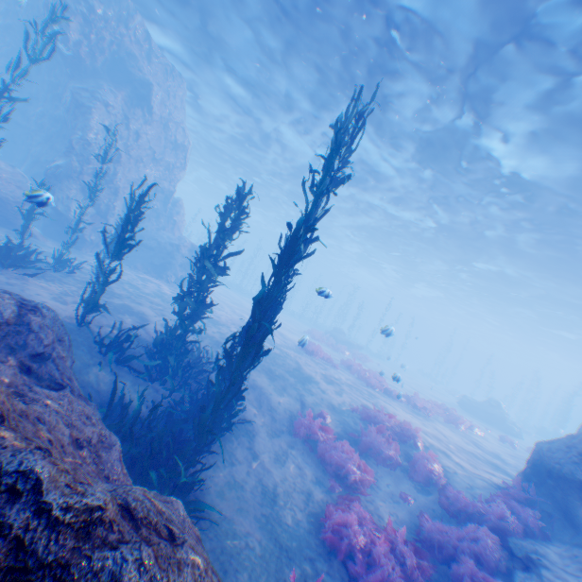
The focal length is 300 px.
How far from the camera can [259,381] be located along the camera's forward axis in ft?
36.9

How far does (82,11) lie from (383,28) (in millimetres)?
13697

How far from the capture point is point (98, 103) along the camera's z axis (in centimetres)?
1505

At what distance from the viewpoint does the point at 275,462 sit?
26.5 feet

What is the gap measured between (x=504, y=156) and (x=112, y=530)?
58.7 ft

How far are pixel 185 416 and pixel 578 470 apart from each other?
32.9 feet

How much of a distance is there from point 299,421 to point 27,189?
15.5 m

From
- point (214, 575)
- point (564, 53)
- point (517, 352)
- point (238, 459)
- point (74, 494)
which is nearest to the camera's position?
point (74, 494)

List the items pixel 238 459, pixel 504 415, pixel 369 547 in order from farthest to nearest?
1. pixel 504 415
2. pixel 238 459
3. pixel 369 547

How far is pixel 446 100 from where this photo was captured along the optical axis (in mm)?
12325

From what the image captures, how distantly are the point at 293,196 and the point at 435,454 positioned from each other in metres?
28.9

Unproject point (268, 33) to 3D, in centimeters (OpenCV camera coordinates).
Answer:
(-98, -1127, 1307)

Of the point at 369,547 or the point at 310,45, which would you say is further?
the point at 310,45

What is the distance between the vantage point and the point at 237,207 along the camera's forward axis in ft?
28.1

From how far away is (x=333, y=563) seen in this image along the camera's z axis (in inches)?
233

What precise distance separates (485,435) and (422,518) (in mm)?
15360

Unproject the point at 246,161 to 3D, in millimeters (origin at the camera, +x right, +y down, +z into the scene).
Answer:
(-4440, -12799, 29560)

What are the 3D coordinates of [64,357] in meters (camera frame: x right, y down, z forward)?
(-3.88, 1.14, 5.16)

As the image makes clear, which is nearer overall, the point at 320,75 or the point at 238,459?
the point at 238,459

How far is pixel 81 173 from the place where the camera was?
1483 cm

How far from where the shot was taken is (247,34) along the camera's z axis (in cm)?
1369

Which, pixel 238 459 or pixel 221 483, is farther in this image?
pixel 238 459

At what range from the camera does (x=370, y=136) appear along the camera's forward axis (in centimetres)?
1686
